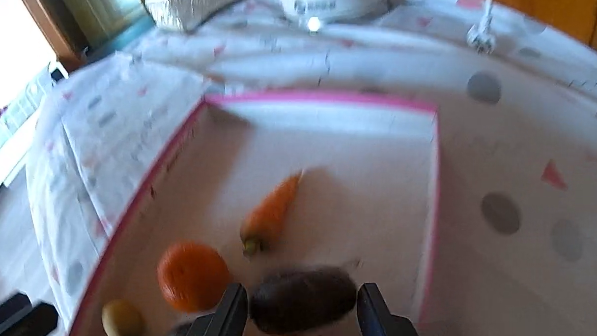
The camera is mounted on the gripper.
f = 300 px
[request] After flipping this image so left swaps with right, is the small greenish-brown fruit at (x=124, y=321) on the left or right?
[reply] right
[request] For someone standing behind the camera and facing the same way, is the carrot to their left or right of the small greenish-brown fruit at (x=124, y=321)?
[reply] right
